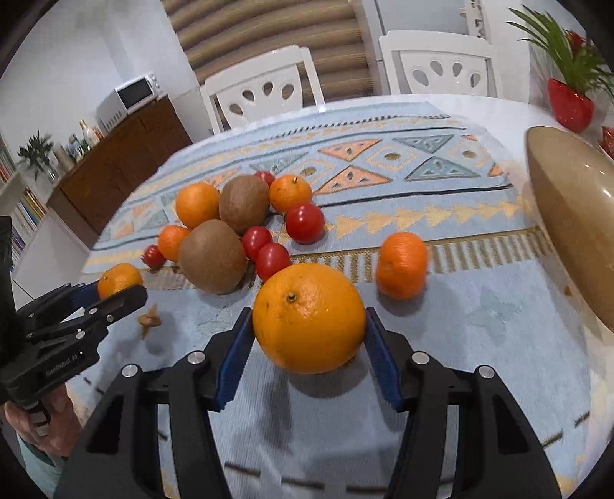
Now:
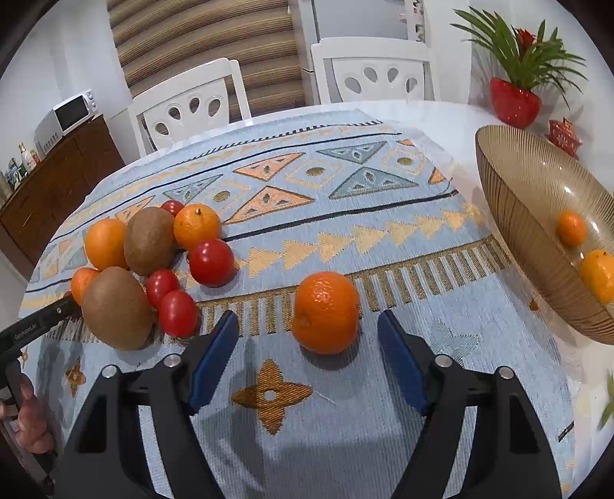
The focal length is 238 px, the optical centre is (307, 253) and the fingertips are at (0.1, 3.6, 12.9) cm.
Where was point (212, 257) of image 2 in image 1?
[307, 218]
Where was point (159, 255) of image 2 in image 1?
[255, 215]
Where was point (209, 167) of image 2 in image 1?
[294, 145]
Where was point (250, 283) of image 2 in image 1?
[337, 242]
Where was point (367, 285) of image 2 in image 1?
[434, 252]
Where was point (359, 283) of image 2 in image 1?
[428, 249]
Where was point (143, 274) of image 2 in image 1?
[236, 231]
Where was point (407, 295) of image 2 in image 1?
[465, 264]
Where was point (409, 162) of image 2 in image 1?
[473, 155]
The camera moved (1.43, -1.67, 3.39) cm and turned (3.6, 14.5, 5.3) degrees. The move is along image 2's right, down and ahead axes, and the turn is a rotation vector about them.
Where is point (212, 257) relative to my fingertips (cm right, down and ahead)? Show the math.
Match in image 1: (307, 218)
Lens distortion: too large to triangulate
Estimated depth: about 14.7 cm
Right of the camera: about -6.2 cm
Down from the camera: about 0.3 cm
Offset = (right, down, depth) - fingertips = (-6.2, 0.3, 14.7) - (0.1, 3.6, 12.9) = (-6.3, -3.3, 1.8) cm
Between the fingers? no
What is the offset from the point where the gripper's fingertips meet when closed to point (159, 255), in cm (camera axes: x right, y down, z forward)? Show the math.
Match in image 1: (255, 215)
Lens distortion: too large to triangulate
Estimated depth: about 16.2 cm
Right of the camera: about -11.8 cm
Down from the camera: about 0.2 cm
Offset = (right, down, depth) - fingertips = (-11.8, 0.2, 16.2) - (0.1, 3.6, 12.9) = (-11.9, -3.4, 3.3) cm
Between the fingers? no
